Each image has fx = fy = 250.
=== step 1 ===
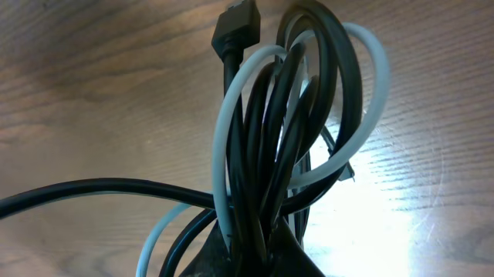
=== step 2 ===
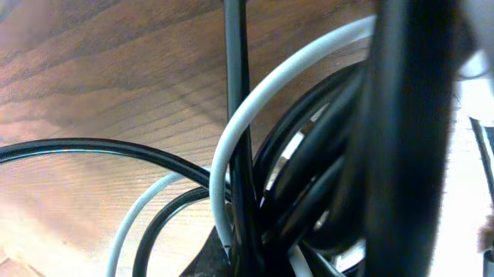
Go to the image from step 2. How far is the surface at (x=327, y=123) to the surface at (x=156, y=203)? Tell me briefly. roughly 14.8 cm
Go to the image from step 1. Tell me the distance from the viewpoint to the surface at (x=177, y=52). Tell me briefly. Maybe 19.9 cm.
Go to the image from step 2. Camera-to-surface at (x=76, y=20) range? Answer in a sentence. It's 11.1 cm away.
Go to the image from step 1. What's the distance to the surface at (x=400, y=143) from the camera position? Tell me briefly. Estimated at 17.6 cm.
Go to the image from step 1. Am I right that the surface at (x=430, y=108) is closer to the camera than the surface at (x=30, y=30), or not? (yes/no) Yes.
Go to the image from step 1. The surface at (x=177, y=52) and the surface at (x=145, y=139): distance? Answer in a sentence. They're about 9.5 cm apart.
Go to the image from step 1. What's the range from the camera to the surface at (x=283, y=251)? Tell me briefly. Depth: 6.3 cm.
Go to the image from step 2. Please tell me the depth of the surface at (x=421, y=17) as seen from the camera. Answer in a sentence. That's 6.2 cm.
